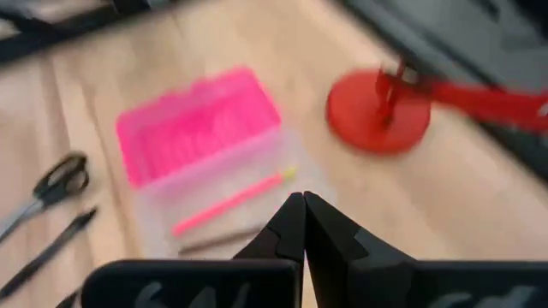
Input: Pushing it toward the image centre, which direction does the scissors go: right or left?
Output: right
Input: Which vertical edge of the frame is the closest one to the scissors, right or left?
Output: left
